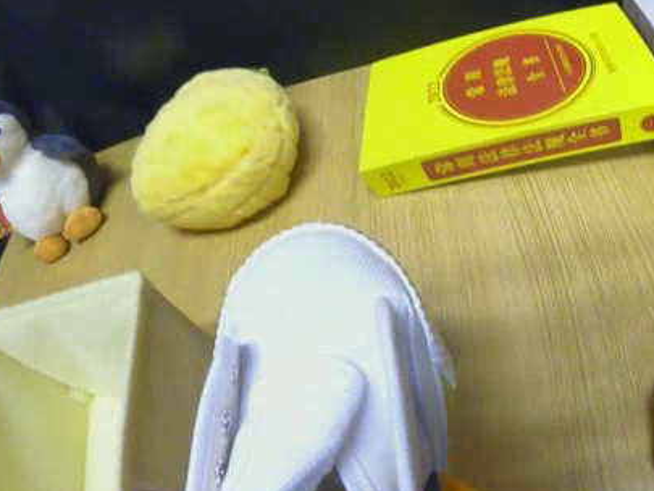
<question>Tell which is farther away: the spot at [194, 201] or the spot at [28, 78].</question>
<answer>the spot at [28, 78]</answer>
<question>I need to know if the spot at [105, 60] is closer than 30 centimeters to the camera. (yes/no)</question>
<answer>no</answer>
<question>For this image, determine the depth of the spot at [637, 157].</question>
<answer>37.2 centimeters</answer>
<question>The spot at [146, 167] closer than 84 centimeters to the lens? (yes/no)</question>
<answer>yes</answer>
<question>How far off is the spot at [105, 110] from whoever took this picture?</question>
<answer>79.4 centimeters</answer>
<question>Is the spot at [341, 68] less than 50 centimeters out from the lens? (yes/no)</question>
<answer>no</answer>
